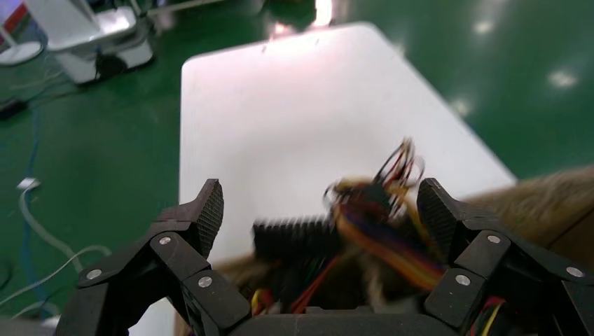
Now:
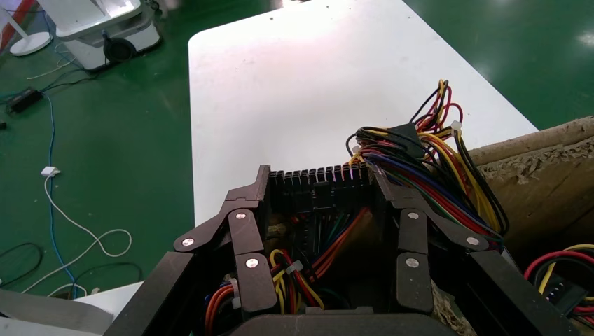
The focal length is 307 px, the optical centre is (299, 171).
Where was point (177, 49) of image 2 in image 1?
[169, 67]
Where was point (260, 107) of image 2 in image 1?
[249, 135]
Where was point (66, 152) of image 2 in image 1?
[48, 164]
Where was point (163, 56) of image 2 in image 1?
[155, 73]
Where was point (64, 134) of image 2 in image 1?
[47, 146]
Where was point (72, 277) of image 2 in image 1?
[44, 295]
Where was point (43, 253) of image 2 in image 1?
[13, 270]
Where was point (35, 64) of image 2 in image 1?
[22, 74]
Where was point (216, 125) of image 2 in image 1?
[204, 151]
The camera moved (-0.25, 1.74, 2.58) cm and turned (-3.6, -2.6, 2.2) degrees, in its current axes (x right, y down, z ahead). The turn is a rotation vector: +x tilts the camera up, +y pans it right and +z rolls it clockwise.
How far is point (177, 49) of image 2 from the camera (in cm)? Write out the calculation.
Same point in image 1: (169, 67)
Lens distortion: small
Corrected for the turn = (169, 67) rotated by (3.6, 2.6, -2.2) degrees = (178, 52)
Disparity in y = 52 − 49 = 3 px, too small to triangulate
Depth ≈ 230.2 cm
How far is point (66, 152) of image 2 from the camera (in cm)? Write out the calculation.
Same point in image 1: (48, 164)
Lens distortion: small
Corrected for the turn = (48, 164) rotated by (3.6, 2.6, -2.2) degrees = (69, 154)
Disparity in x = 69 − 66 = 3 px, too small to triangulate
Depth ≈ 182.2 cm
